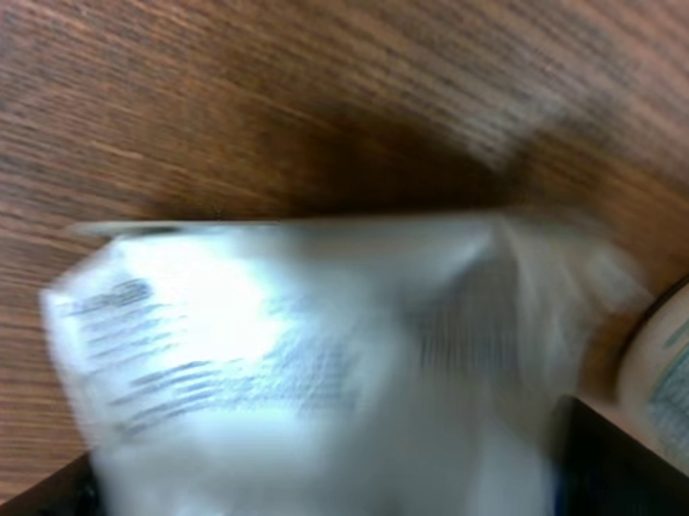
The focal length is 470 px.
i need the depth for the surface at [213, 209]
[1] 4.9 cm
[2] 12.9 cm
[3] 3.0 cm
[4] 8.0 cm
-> 4
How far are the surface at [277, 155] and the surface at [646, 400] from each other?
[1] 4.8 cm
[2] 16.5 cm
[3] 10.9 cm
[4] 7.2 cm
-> 3
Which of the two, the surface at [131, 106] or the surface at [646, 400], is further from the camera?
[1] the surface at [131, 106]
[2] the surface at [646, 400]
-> 2
